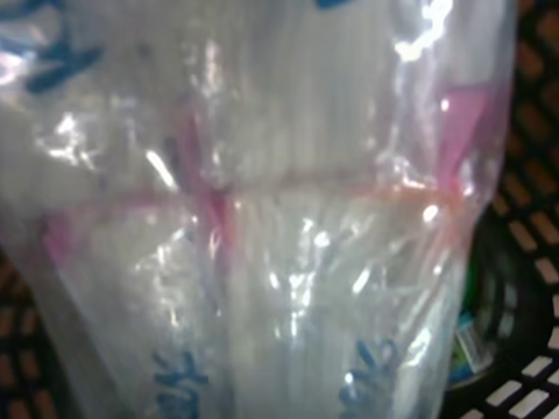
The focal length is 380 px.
Let me check the distance from the spot at pixel (x=557, y=265) to the spot at pixel (x=504, y=99).
A: 13.4 centimeters
B: 27.2 centimeters
Answer:
A: 13.4 centimeters
Along the viewing direction, how far away is the spot at pixel (x=504, y=99)?
A: 15.5 centimeters
B: 25.1 centimeters
Answer:
B: 25.1 centimeters
i need the depth for the spot at pixel (x=46, y=389)
A: 39.3 centimeters
B: 25.0 centimeters
C: 16.0 centimeters
Answer:
B: 25.0 centimeters
I want to know how far the spot at pixel (x=557, y=265) is from the camera.
A: 18.1 centimeters
B: 11.7 centimeters
C: 28.1 centimeters
Answer:
C: 28.1 centimeters
What's the range from the camera to the spot at pixel (x=511, y=144)?
A: 27.0 centimeters
B: 10.1 centimeters
C: 16.5 centimeters
Answer:
A: 27.0 centimeters
